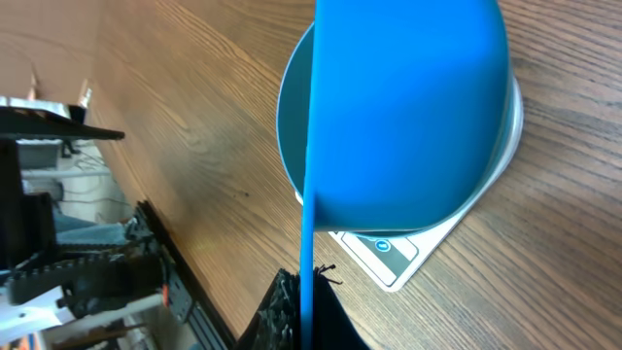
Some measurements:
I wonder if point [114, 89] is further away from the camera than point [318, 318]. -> Yep.
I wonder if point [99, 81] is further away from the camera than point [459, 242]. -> Yep.
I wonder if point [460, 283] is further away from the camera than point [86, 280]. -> Nope.
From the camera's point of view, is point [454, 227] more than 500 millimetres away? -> Nope.
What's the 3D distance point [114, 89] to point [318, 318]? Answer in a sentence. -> As the crow flies, point [114, 89] to point [318, 318] is 842 millimetres.
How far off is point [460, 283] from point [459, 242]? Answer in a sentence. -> Point [459, 242] and point [460, 283] sit about 36 millimetres from each other.
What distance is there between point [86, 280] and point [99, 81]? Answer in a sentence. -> The straight-line distance between point [86, 280] and point [99, 81] is 571 millimetres.
